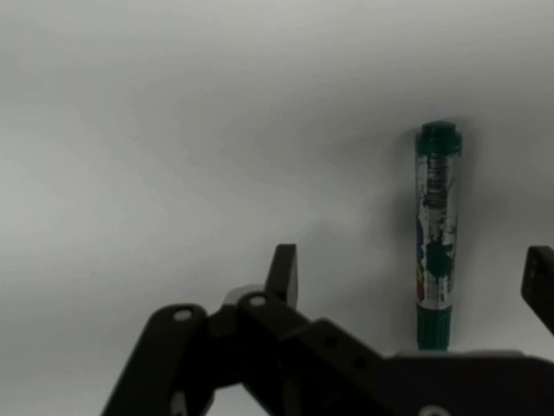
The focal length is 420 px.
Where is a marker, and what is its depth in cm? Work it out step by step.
Location: (435, 231)
Endpoints: (416, 236), (455, 236)
Size in pixels = 455 - 416 = 39 px
Real size ≈ 1.7 cm
Distance = focal length · real size / size in pixels = 420 · 1.7 / 39 = 18.3 cm
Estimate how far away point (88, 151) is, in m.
0.201
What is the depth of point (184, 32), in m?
0.182
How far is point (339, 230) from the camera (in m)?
0.208
